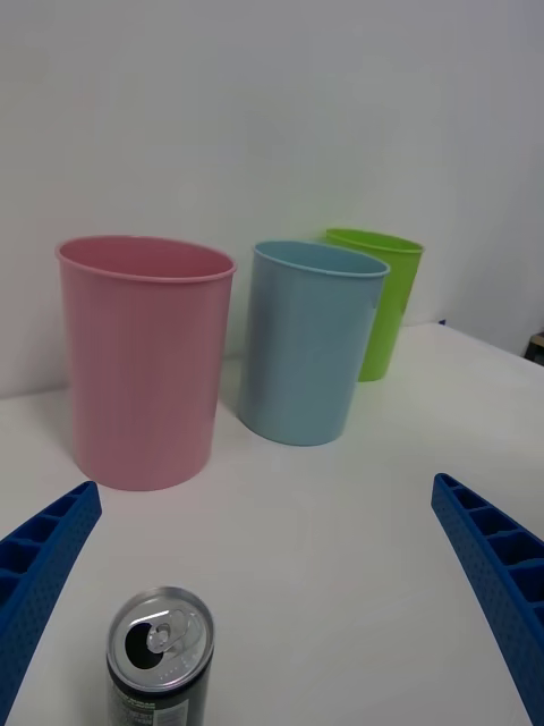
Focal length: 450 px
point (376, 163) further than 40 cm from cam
yep
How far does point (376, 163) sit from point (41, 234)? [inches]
about 21.3 in
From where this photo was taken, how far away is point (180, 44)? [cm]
about 50.4 cm
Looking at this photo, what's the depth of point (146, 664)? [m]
about 0.209 m
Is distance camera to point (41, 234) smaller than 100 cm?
yep
